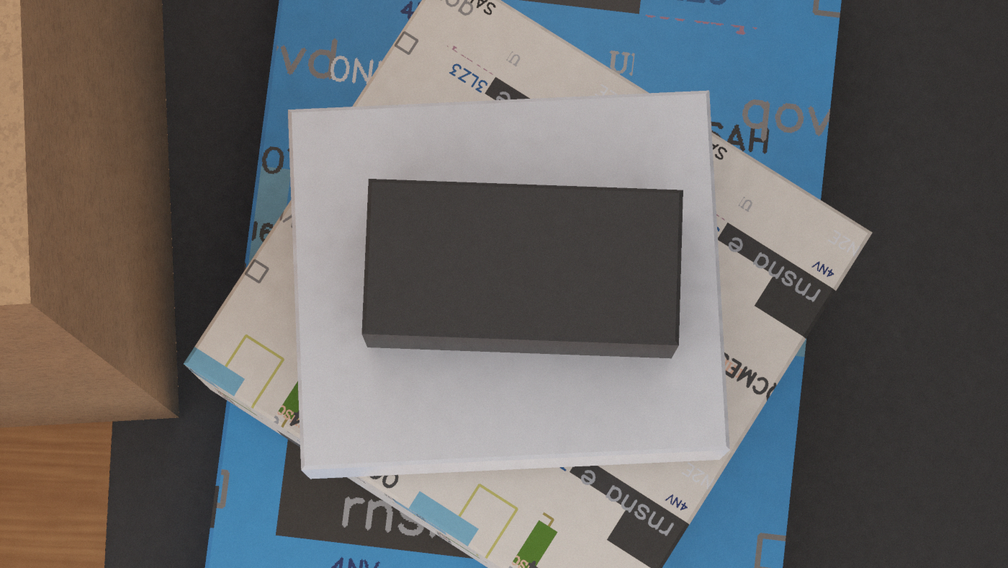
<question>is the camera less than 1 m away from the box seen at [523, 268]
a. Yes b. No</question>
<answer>a</answer>
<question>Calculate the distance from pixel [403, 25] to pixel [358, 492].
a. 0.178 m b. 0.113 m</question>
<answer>b</answer>
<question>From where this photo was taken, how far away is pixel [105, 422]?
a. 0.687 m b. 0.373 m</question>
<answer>a</answer>
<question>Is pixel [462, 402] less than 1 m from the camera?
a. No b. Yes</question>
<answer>b</answer>
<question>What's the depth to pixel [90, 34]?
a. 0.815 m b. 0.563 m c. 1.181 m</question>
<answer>b</answer>
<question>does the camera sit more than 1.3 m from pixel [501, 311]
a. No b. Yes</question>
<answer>a</answer>
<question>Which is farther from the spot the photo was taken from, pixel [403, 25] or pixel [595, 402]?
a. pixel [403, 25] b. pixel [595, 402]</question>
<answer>a</answer>
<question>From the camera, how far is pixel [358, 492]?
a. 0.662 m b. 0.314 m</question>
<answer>a</answer>
